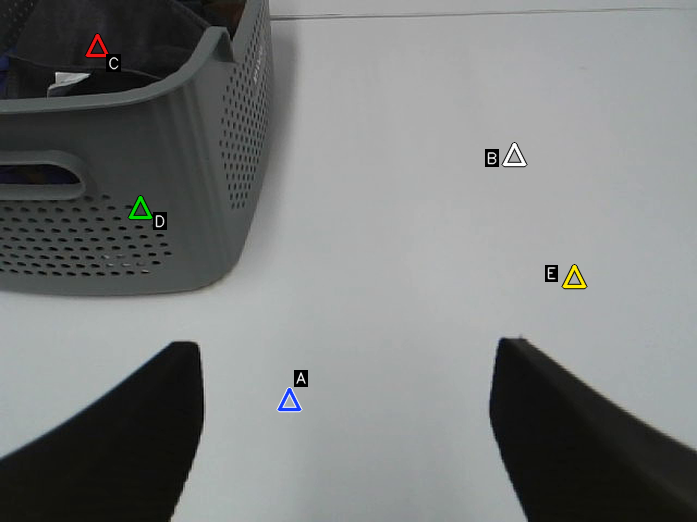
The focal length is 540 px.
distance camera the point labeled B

Roughly 0.531 m from the viewpoint.

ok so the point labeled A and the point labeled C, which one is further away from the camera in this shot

It's the point labeled C.

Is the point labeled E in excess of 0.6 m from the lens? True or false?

false

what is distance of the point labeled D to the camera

0.342 m.

